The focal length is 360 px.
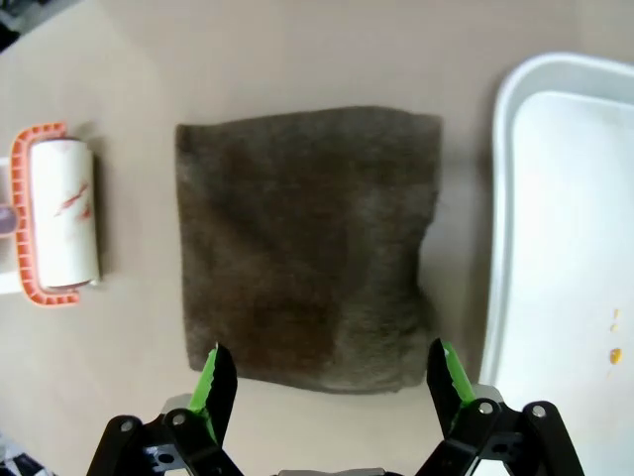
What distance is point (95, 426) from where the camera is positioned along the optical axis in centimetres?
30.1

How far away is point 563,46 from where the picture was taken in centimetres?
16.2

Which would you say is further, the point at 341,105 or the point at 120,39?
the point at 120,39

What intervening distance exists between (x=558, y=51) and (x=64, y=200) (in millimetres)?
337

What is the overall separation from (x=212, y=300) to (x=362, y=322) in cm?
9.7

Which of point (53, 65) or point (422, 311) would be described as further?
point (53, 65)

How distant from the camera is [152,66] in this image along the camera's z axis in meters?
0.23

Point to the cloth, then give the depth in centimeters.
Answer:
(308, 239), 20.3 centimeters

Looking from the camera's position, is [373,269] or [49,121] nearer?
[373,269]

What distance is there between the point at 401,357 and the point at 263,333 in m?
0.09

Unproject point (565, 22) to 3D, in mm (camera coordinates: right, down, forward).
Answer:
(156, -140, 158)

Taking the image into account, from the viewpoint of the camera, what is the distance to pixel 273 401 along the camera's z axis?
0.24 metres

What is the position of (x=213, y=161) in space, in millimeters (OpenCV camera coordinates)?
(-64, -51, 213)

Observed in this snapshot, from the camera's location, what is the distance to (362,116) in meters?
0.18

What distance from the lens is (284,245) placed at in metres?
0.21

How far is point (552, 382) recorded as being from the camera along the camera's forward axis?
0.19m

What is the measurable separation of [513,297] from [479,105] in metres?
0.11

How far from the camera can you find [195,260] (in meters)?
0.23
